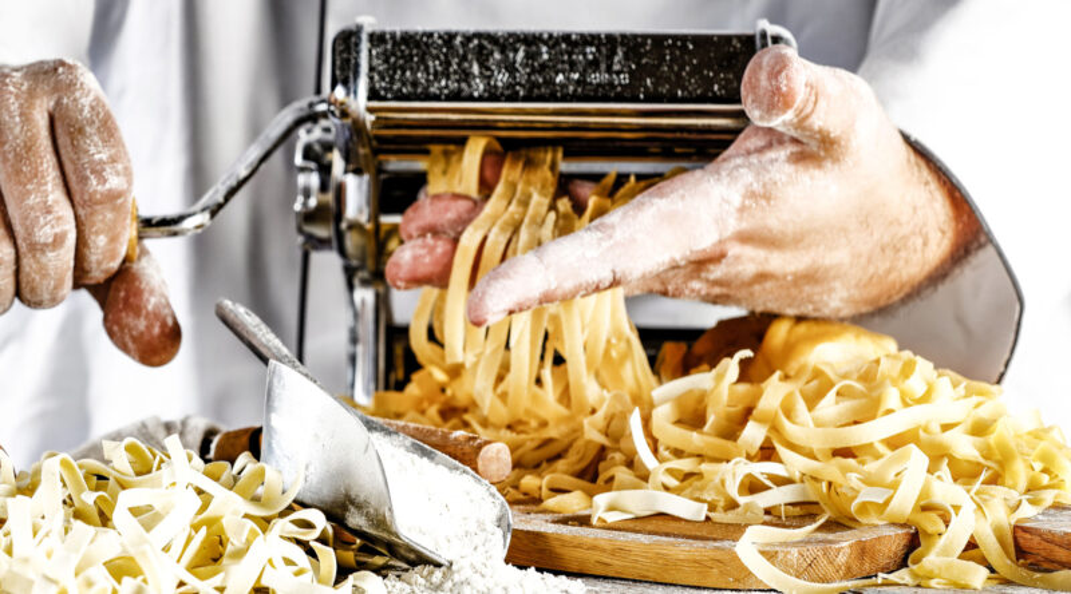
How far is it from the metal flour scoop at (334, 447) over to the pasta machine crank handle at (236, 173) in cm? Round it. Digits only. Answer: 18
